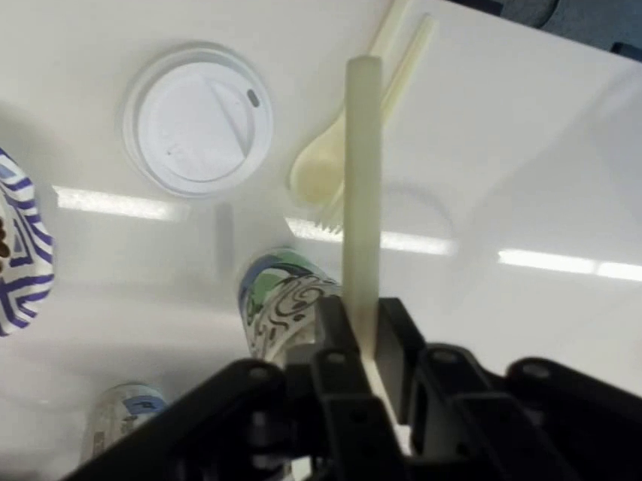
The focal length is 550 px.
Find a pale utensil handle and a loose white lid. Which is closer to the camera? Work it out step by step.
Pale utensil handle: at (363, 186), depth ~ 15.9 cm
Loose white lid: at (199, 122), depth ~ 31.7 cm
Compare the depths: 15.9 < 31.7
Closer: pale utensil handle
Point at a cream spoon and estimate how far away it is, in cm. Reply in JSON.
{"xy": [320, 167], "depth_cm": 36.1}
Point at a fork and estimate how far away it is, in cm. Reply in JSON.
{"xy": [408, 68], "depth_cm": 35.5}
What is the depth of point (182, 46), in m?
0.312
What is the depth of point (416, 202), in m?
0.401
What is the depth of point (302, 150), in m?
0.357
